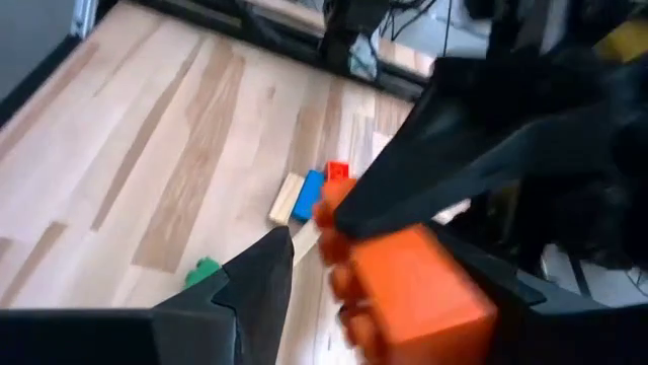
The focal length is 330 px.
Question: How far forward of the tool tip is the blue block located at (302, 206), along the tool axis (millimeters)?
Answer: approx. 298 mm

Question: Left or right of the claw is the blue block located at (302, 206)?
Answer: left

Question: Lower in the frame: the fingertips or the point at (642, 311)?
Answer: the point at (642, 311)

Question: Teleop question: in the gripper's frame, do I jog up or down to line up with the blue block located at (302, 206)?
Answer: down

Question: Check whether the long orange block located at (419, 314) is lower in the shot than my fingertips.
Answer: yes

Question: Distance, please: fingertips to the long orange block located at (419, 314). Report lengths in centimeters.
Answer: approx. 5 cm

